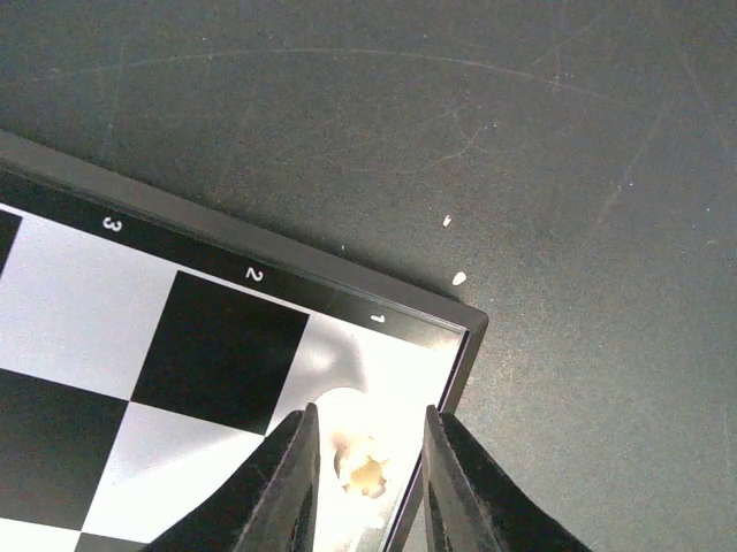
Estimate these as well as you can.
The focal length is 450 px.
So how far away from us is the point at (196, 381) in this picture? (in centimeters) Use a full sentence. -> Along the camera's viewing axis, the point at (196, 381) is 10.3cm out.
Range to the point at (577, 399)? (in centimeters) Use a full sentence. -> The distance from the camera to the point at (577, 399) is 14.9cm.
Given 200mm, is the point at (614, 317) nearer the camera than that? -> yes
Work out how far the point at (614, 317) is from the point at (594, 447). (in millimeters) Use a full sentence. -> As the crow flies, the point at (614, 317) to the point at (594, 447) is 45mm.
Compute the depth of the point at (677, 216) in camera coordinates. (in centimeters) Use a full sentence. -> The point at (677, 216) has a depth from the camera of 15.2cm.
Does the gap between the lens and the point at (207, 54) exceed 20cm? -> no
